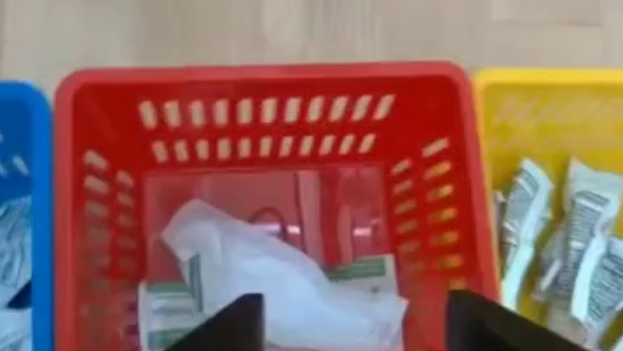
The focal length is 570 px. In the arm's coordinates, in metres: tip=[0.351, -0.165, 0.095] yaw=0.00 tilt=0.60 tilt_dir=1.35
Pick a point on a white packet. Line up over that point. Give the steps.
White packet: pixel (283, 299)
Where the gripper would land: (299, 326)
Offset right in the image: about -0.005 m
Offset up in the image: about 0.008 m
Image right, in the arm's axes = (cos(yaw), sin(yaw)) = (cos(0.00), sin(0.00)) = (1.000, 0.000)
Image up, in the arm's axes = (-sin(yaw), cos(yaw)) = (0.000, 1.000)
Move = offset right * image right + offset up * image up = -0.005 * (1.000, 0.000) + 0.008 * (0.000, 1.000) = (-0.005, 0.008) m
New position = tip + move = (0.351, -0.165) + (-0.005, 0.008) = (0.346, -0.157) m
Distance to move = sqrt((-0.005)^2 + 0.008^2) = 0.009 m
Lined up before moving (within 0.02 m)? 0.009 < 0.02, so yes
